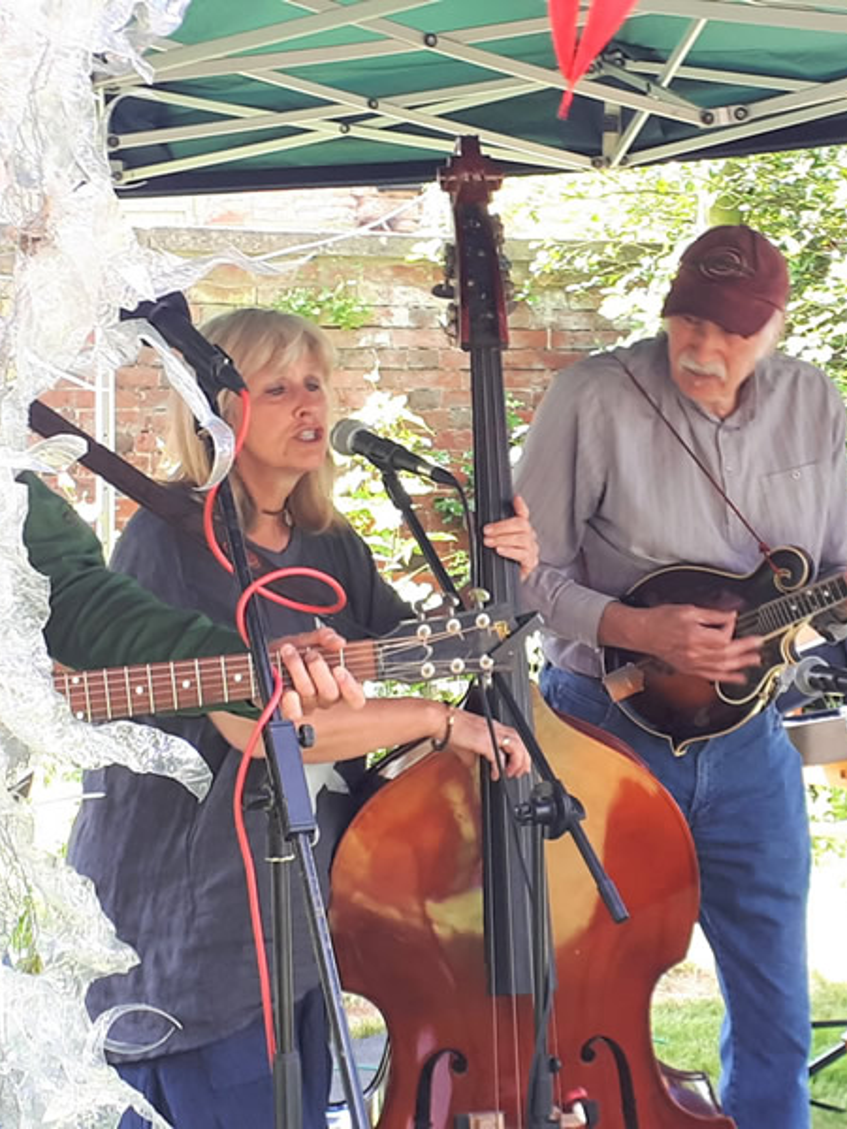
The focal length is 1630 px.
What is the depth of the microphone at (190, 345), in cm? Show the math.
Edges: (141, 301), (241, 391)
Physical size parallel to the image plane: about 14.2 cm
Size in pixels = sqrt((241 - 141)^2 + (391 - 301)^2) = 135 px
Distance = focal length * physical size / size in pixels = 1630 * 14.2 / 135 = 171.5 cm
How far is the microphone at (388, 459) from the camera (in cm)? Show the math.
Edges: (331, 432), (462, 486)
Physical size parallel to the image plane: about 19.5 cm
Size in pixels = sqrt((462 - 331)^2 + (486 - 432)^2) = 142 px
Distance = focal length * physical size / size in pixels = 1630 * 19.5 / 142 = 223.8 cm
